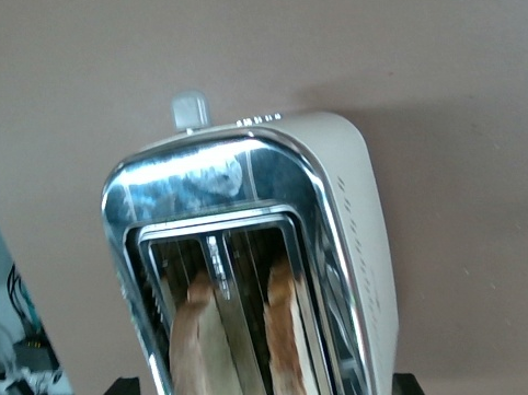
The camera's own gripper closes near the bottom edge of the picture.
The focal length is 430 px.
From the jaws, how far left or right is the toaster at (244, 225) in m? Just the number. Count left as positive. +0.018
The bread slice at (296, 392) on the left side of the tool? (Y/N) N
Determine the axial distance between the fingertips and the bread slice at (296, 392). (in m) Just the number. 0.078
Looking at this photo, what's the depth of the toaster at (244, 225) in m? Just the number. 0.235
